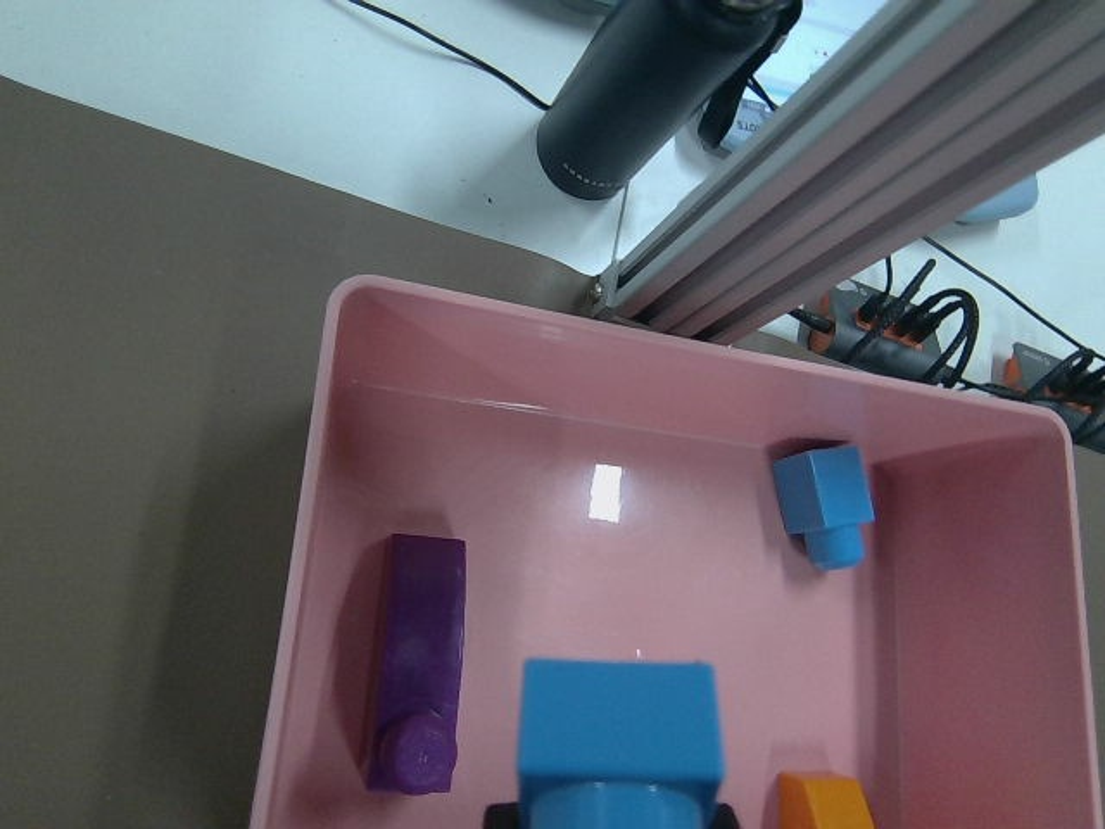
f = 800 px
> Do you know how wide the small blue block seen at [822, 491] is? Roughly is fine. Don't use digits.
Forty-two millimetres.
